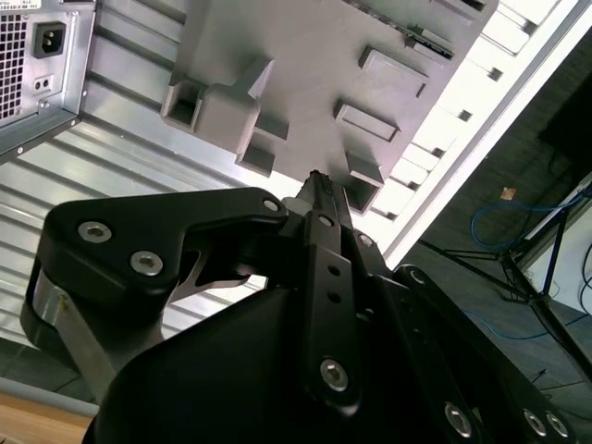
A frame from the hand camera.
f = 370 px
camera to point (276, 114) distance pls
Roughly 32.6 centimetres
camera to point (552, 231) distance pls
Roughly 120.5 centimetres
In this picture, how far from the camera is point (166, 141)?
Roughly 35.1 centimetres
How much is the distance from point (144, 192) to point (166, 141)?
Roughly 6.6 centimetres
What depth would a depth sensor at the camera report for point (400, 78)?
Roughly 29.8 centimetres
